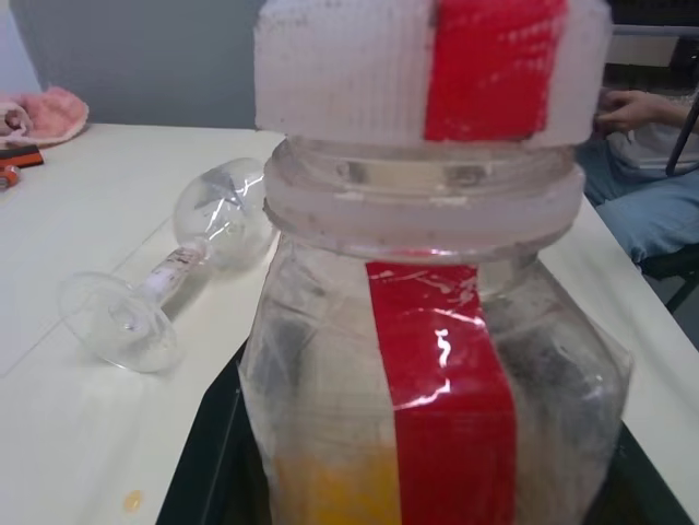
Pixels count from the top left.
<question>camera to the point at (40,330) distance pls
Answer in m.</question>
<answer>Approx. 0.286 m.</answer>
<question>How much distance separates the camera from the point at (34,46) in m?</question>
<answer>Approx. 0.756 m.</answer>
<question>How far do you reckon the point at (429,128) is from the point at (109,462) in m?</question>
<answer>Approx. 0.225 m.</answer>
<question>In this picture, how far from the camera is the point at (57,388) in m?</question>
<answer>Approx. 0.244 m.</answer>
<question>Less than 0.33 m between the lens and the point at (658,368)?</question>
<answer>Yes.</answer>
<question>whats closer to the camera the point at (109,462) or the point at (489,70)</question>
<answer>The point at (489,70).</answer>
